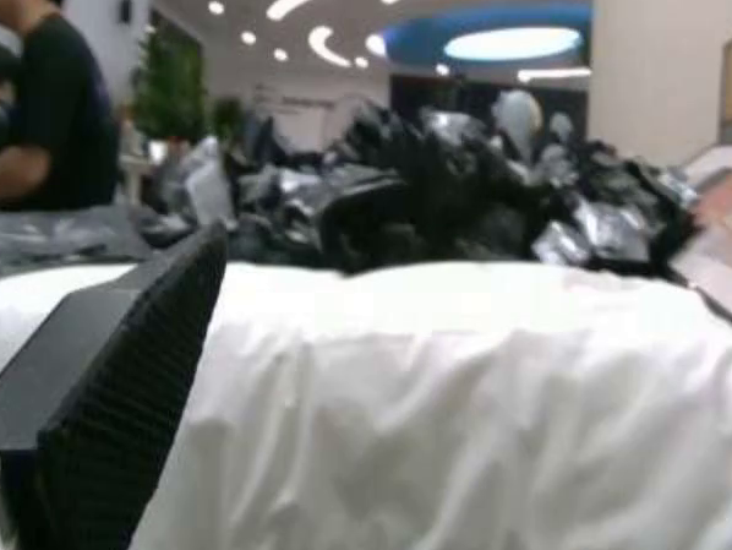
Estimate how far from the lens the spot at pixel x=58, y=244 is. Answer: About 574 millimeters
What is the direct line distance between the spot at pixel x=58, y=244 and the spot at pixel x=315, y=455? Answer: About 317 millimeters
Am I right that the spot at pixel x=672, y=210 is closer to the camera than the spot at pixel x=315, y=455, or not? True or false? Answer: False
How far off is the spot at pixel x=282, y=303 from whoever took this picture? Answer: About 449 millimeters
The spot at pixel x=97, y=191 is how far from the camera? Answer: About 1707 millimeters
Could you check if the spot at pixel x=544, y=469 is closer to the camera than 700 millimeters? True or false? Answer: True
